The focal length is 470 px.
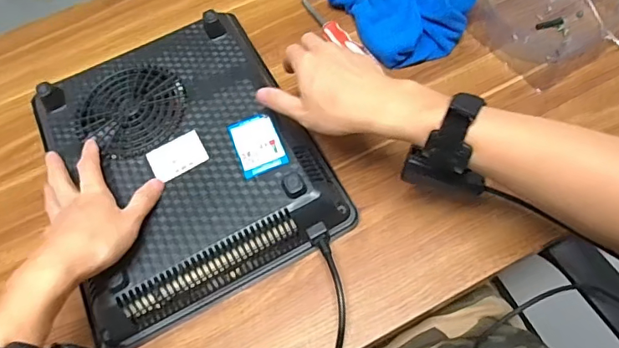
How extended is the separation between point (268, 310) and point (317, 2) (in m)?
0.41

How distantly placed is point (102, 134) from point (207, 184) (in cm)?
13.9

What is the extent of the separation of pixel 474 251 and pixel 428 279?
5.5cm

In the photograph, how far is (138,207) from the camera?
437 millimetres

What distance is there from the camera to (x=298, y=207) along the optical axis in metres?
0.45

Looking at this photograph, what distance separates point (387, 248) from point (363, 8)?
0.31m

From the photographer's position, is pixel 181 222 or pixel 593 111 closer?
pixel 181 222

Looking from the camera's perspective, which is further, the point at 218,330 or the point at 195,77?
the point at 195,77

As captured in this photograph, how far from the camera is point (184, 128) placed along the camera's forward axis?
0.51 meters

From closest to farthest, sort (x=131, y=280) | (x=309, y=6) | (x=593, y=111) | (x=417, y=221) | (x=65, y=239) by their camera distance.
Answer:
1. (x=65, y=239)
2. (x=131, y=280)
3. (x=417, y=221)
4. (x=593, y=111)
5. (x=309, y=6)

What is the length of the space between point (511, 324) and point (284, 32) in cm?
47.1

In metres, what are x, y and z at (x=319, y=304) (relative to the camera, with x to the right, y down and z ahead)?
(0.010, 0.124, 0.460)

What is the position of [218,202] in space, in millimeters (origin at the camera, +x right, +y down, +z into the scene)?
(-88, 27, 462)

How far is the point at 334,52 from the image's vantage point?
1.398ft

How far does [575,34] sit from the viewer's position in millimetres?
582

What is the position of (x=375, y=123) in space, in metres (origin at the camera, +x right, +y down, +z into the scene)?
(0.053, -0.041, 0.383)

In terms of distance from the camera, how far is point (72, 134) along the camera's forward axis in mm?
527

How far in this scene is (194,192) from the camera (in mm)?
471

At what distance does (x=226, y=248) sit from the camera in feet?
1.49

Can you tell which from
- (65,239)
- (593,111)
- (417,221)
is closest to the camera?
(65,239)

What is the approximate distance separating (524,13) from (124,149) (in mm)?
529

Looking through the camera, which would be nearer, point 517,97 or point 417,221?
point 417,221

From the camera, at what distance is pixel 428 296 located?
45.5 cm
